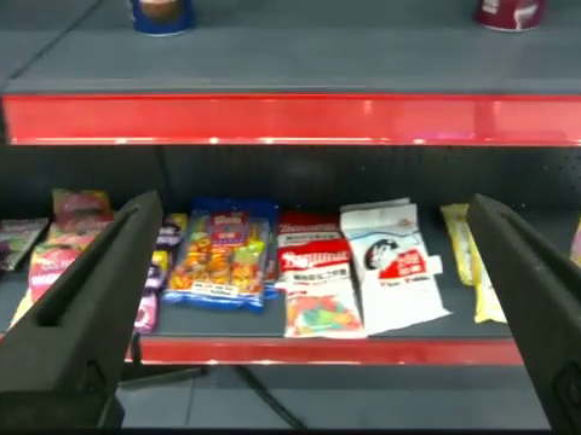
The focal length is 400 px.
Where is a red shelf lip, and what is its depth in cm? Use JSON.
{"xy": [114, 119], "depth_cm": 32.8}
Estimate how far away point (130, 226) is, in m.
0.109
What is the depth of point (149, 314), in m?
0.637
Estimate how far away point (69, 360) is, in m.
0.071
